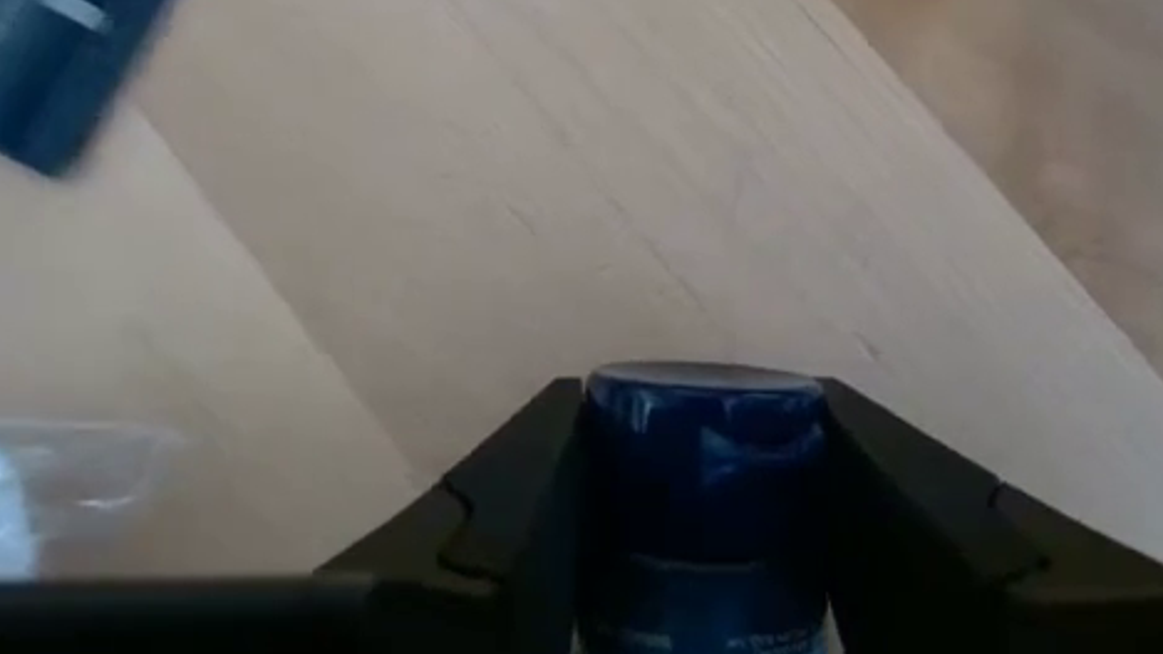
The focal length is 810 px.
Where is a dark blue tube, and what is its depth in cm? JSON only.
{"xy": [705, 603], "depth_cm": 8.3}
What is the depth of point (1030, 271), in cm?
11.9
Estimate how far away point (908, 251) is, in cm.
11.9
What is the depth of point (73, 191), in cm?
11.7
